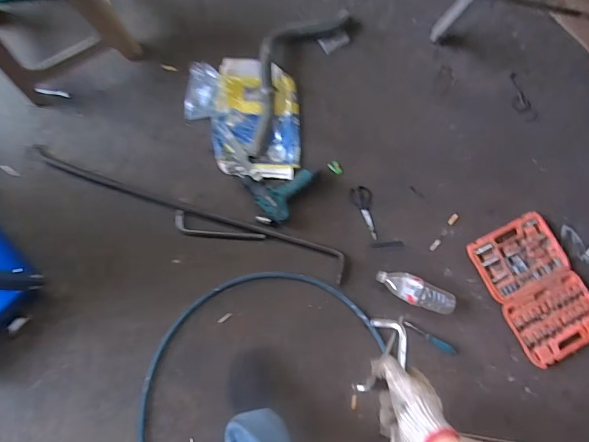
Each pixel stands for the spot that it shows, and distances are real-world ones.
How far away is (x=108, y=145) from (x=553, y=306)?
1.367m

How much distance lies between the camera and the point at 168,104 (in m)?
1.232

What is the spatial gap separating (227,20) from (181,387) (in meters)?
1.104

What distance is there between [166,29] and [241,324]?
0.937m

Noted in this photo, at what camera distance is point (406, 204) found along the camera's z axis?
1.171 m

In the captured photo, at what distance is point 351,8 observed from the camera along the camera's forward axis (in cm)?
122.8

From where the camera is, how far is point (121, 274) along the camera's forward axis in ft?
3.630

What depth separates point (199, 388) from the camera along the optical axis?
1.075 meters

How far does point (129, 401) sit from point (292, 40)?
3.670 ft

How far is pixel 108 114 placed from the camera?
47.42 inches

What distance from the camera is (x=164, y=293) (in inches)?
44.30

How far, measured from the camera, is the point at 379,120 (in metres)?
1.210

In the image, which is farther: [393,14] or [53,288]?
[393,14]

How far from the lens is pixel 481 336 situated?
1.122 metres

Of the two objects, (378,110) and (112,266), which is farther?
(378,110)

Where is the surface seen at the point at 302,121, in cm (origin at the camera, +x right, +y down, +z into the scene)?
(2.3, -29.8, 118.9)

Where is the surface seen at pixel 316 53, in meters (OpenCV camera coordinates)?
(0.068, -0.508, 1.205)

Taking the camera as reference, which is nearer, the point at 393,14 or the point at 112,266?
the point at 112,266

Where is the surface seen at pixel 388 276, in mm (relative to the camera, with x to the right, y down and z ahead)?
(262, 154, 1111)

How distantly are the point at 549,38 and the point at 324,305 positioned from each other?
1.050 metres

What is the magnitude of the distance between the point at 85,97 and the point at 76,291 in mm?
577
